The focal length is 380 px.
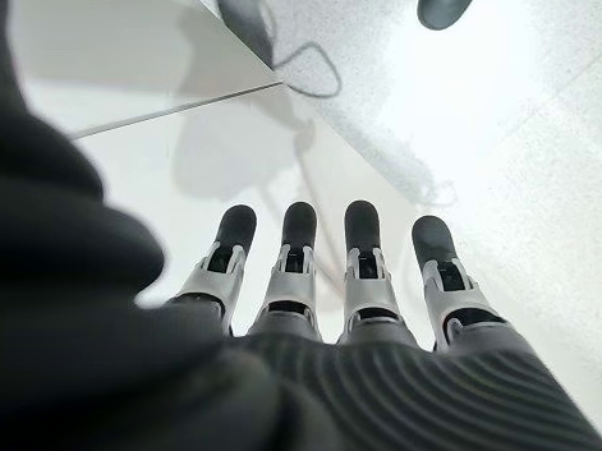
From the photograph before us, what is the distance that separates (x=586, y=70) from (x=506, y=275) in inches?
12.78

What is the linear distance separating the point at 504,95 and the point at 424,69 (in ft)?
0.382

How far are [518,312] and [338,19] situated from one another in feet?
1.784

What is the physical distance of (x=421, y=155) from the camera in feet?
1.914

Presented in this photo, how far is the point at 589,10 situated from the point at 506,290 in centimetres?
42.4

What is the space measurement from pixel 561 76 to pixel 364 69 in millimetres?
263

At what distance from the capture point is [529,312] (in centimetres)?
66.0

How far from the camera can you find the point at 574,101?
0.518 metres

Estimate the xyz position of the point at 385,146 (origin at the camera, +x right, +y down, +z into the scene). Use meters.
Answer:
(0.131, -0.123, 0.585)

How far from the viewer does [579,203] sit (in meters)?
0.575

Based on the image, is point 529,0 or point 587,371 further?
point 587,371

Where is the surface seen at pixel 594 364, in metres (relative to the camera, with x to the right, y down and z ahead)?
(0.525, 0.249, 0.677)

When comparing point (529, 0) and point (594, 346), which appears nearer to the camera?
point (529, 0)

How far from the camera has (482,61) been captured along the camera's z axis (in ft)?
1.697

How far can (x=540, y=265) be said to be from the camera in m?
0.626

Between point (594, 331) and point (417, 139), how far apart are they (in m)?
0.463

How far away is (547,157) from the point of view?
0.555 meters

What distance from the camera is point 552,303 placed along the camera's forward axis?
2.133 feet

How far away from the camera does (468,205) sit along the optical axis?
605 millimetres

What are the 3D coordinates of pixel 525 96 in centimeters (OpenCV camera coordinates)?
(31.3, -18.0, 52.6)
